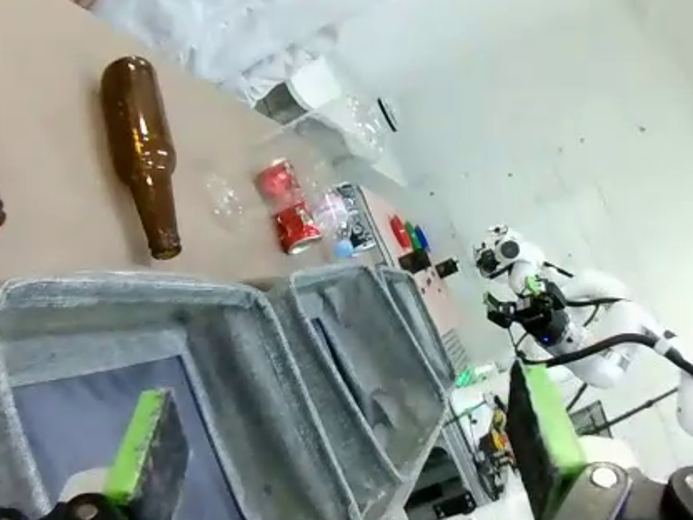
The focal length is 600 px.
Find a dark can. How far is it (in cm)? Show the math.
Position in the image: (297, 230)
Opposite edges: (285, 208), (305, 247)
Size in pixels = sqrt((305 - 285)^2 + (247 - 208)^2) = 44 px
Actual size ≈ 5.7 cm
Depth = focal length * actual size / size in pixels = 600 * 5.7 / 44 = 77.7 cm
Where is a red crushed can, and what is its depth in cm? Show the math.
Position in the image: (279, 184)
Opposite edges: (270, 167), (304, 247)
Size in pixels = sqrt((304 - 270)^2 + (247 - 167)^2) = 87 px
Actual size ≈ 11.4 cm
Depth = focal length * actual size / size in pixels = 600 * 11.4 / 87 = 78.6 cm
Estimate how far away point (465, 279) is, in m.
3.219
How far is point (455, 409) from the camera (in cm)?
193.6
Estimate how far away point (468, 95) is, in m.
3.239
